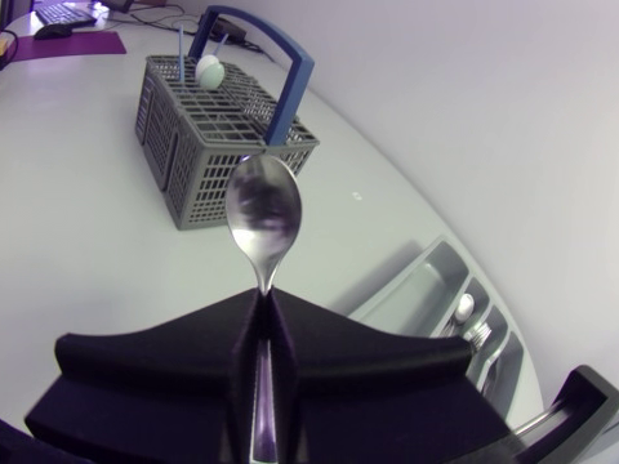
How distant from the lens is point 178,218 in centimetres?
28.4

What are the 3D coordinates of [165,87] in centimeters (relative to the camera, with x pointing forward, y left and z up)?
(25.2, 14.7, 15.2)

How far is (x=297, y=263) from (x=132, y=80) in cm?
49.1

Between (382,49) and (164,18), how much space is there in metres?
0.937

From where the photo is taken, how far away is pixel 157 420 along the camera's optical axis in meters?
0.033

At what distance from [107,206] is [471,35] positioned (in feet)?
2.630

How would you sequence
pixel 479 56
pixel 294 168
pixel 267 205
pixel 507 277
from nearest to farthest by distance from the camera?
pixel 267 205, pixel 294 168, pixel 479 56, pixel 507 277

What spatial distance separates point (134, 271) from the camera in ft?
0.786

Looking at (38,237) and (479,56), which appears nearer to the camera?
(38,237)

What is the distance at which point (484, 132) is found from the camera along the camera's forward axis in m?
0.574

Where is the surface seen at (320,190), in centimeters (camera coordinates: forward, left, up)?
(49.0, -1.9, 7.0)

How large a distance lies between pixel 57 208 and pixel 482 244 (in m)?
0.811

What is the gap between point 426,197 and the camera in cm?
71.8

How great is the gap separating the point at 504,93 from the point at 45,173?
0.852 metres

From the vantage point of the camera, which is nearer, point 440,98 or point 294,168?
point 294,168

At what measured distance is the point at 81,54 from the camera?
17.27 inches

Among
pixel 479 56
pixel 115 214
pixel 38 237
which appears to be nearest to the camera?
pixel 38 237

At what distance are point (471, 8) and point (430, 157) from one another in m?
0.420

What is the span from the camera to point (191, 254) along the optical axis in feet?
0.938

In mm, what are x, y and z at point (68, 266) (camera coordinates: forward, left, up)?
(202, 218, -35)

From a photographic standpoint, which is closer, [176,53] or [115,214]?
[115,214]

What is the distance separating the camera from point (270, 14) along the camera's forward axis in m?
0.903

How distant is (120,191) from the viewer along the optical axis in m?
0.286
